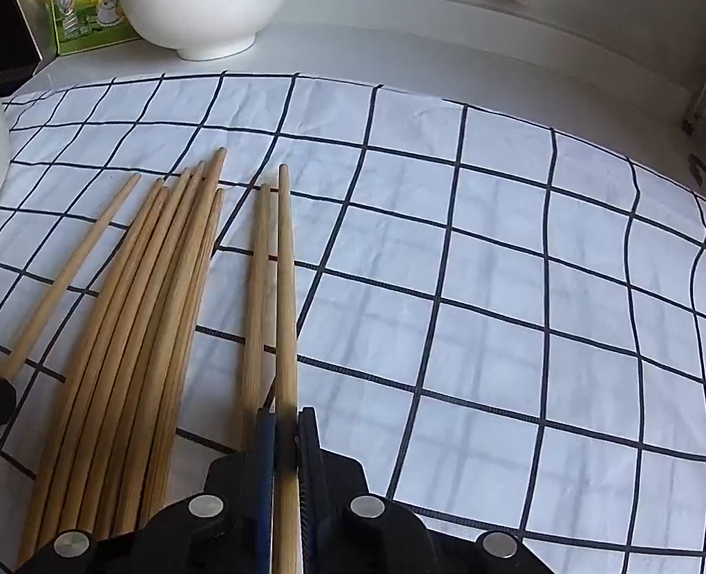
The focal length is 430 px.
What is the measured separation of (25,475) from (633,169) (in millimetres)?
303

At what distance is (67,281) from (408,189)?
162mm

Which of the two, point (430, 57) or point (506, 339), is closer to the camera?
point (506, 339)

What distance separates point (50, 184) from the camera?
20.1cm

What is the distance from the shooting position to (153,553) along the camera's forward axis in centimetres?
5.5

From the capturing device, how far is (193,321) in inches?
5.91

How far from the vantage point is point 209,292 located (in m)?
0.159

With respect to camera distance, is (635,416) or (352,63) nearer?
(635,416)

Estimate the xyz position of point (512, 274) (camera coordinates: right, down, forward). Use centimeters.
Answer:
(6.8, -0.6, 17.2)

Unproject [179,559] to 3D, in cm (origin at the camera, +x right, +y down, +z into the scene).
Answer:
(-2.7, 4.4, 5.5)

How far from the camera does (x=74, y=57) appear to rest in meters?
0.340

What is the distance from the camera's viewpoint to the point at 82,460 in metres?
0.111

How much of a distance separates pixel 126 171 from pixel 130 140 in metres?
0.027

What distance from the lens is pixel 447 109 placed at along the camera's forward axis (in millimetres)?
198

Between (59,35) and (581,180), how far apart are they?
20.24 inches

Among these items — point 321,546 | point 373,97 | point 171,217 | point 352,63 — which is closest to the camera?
point 321,546

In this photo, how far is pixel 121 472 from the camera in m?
0.112

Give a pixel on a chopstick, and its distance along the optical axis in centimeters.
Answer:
(287, 283), 15.6 centimeters
